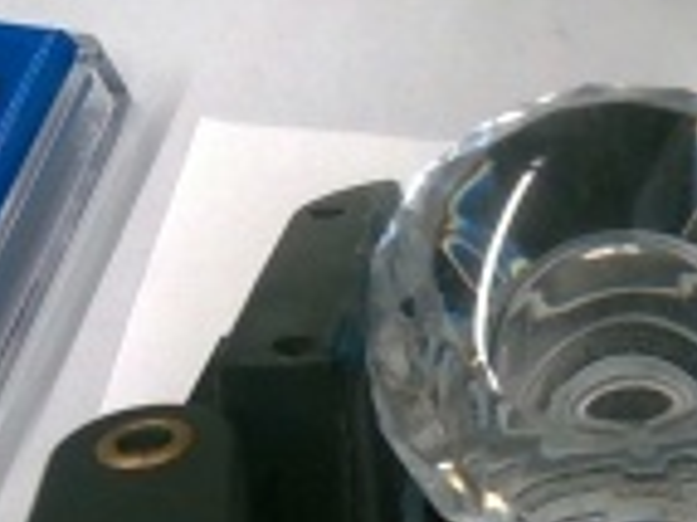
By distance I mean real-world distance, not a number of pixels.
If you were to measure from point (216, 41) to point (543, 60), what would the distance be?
0.169ft

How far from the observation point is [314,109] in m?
0.163

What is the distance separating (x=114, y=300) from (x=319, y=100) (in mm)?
42

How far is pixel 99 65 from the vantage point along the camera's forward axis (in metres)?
0.166

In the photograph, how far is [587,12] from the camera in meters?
0.160

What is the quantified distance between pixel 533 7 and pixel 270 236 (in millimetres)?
53

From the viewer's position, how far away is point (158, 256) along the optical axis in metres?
0.157

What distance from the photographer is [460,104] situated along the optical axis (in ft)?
0.517

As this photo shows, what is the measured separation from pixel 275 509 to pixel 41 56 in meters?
0.095

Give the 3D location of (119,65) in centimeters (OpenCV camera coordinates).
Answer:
(-3.4, -3.0, 17.6)

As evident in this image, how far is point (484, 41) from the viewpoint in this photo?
6.38 inches

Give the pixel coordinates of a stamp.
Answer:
(621, 329)

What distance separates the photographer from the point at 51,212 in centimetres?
15.8

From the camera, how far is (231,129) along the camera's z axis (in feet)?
0.541

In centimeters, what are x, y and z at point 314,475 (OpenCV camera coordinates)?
(-0.2, 1.7, 8.3)
